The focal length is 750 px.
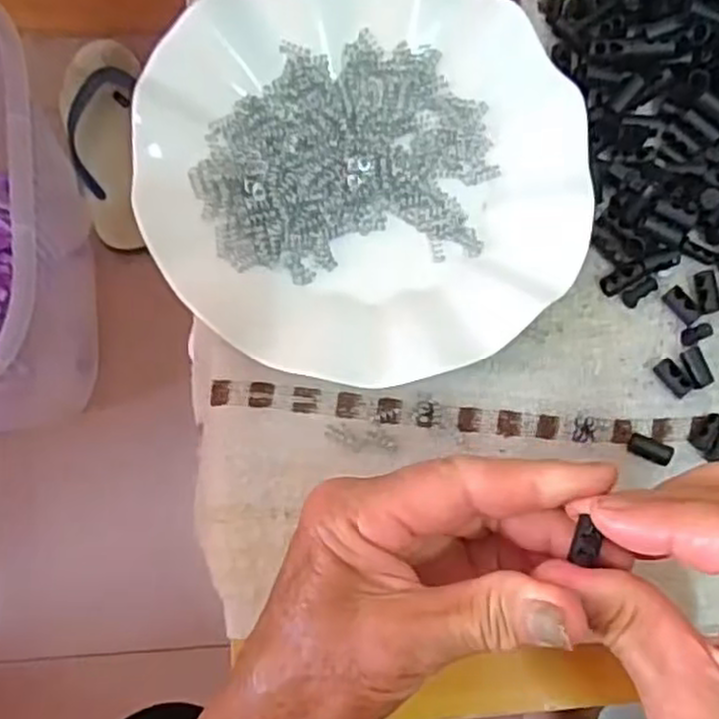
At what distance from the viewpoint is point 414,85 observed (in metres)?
0.351

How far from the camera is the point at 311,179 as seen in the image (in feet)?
1.096

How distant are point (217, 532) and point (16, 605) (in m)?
0.588

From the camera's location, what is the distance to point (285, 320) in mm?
318

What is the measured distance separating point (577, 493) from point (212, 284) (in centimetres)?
17.1

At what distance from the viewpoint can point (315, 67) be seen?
13.80 inches

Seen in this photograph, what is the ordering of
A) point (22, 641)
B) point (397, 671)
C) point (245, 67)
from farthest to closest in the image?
point (22, 641) → point (245, 67) → point (397, 671)

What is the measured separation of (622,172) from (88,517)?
686mm

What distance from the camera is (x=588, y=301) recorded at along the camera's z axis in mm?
333

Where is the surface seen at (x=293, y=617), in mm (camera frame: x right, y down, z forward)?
(-20, 80, 228)

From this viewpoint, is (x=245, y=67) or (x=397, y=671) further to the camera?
(x=245, y=67)

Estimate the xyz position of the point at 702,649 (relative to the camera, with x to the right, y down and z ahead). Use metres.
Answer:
(0.098, 0.083, 0.199)

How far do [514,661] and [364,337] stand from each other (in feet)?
0.476

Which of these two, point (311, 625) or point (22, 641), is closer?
point (311, 625)

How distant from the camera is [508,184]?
33.9cm

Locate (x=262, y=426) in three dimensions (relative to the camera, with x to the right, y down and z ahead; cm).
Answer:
(-4.0, 2.9, 31.9)

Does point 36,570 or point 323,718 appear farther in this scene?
point 36,570

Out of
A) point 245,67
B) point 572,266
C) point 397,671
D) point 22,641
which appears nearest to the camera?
point 397,671

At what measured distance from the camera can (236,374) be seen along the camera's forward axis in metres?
0.324

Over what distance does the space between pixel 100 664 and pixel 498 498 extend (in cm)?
72.9

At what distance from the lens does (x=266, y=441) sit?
1.040 feet

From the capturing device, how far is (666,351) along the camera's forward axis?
32.5cm

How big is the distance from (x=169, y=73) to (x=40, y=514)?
603 mm
